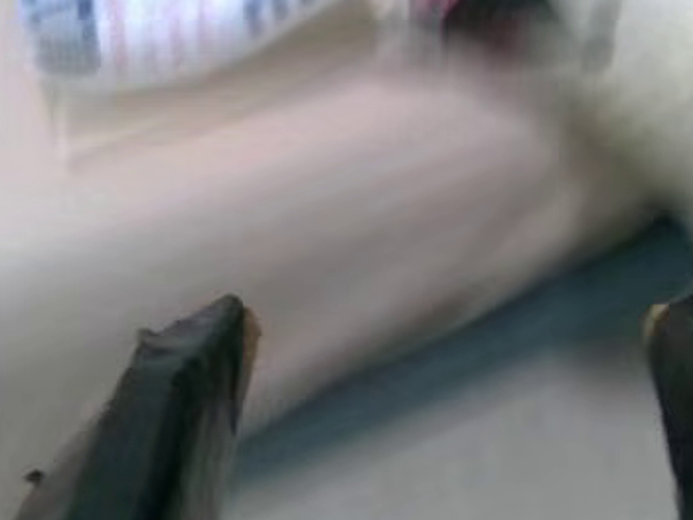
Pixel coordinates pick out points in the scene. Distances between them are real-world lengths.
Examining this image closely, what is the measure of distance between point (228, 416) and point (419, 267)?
0.44 m

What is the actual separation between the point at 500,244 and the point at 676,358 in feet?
1.52

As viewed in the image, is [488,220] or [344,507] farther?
[344,507]

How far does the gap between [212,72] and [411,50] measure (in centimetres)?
11.9

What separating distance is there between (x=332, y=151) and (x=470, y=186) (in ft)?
0.30

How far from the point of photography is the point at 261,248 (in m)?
0.46

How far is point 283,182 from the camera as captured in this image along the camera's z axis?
46.4 centimetres

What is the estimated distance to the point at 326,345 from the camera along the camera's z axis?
546 millimetres

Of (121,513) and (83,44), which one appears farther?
(83,44)

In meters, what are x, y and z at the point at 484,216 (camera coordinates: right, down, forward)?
(0.091, -0.029, 0.522)

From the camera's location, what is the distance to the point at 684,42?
16.51 inches

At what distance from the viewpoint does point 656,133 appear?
1.447ft

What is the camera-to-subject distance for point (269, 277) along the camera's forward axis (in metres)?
0.47

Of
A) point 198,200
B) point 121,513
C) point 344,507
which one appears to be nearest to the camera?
point 121,513

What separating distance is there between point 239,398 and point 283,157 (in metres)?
0.38

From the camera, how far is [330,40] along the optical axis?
1.495 ft

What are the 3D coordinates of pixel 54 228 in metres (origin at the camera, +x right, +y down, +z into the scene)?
(-0.161, -0.018, 0.446)

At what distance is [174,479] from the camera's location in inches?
2.81

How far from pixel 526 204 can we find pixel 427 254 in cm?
7.6

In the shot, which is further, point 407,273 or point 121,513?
point 407,273

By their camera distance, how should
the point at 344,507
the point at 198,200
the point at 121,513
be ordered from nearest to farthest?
the point at 121,513 → the point at 198,200 → the point at 344,507

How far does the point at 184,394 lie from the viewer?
0.259 ft

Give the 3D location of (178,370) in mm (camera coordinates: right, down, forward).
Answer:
(-17, 11, 82)
